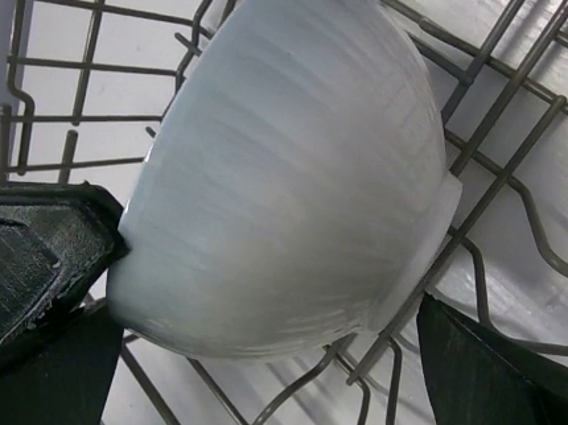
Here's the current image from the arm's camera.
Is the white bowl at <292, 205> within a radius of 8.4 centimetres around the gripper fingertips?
Yes.
